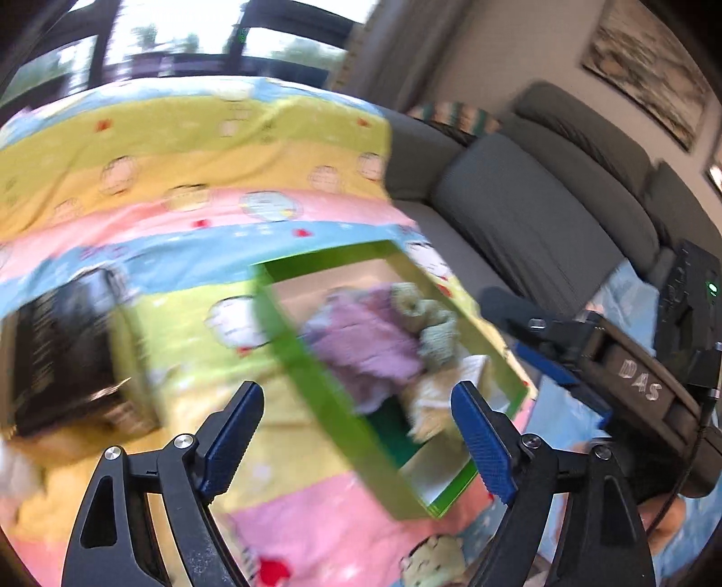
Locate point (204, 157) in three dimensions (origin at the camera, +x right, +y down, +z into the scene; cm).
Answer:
(-28.3, -28.0, 40.0)

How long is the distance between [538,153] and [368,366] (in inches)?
34.93

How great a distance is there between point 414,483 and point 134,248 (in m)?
0.44

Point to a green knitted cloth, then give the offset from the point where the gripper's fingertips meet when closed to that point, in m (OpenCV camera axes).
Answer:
(433,330), offset (0.068, -0.016, 0.111)

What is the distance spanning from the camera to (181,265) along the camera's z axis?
301 millimetres

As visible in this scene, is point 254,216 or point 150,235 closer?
point 150,235

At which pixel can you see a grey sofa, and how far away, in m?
(542, 212), 0.607 m

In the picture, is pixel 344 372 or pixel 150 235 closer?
pixel 344 372

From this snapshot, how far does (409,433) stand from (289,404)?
11.7 cm

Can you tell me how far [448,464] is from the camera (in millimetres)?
253

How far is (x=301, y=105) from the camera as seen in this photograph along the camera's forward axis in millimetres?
454

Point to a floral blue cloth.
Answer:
(632, 294)

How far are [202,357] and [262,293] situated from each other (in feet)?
0.30

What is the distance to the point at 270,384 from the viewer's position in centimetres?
25.6

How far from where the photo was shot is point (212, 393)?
226mm

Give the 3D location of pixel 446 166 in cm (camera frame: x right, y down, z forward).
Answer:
(28.6, -46.3, 78.6)

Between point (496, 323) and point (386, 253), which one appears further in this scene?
point (386, 253)

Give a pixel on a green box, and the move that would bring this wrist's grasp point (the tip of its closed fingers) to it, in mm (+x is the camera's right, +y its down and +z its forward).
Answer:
(343, 402), offset (-10, 33, 63)

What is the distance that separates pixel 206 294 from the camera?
0.29 metres

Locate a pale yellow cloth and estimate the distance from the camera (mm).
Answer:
(433, 402), 208 mm

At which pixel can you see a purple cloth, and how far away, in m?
[366,343], 0.238 m

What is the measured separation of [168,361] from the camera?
0.738 ft

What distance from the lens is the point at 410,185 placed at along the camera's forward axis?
74.6 centimetres
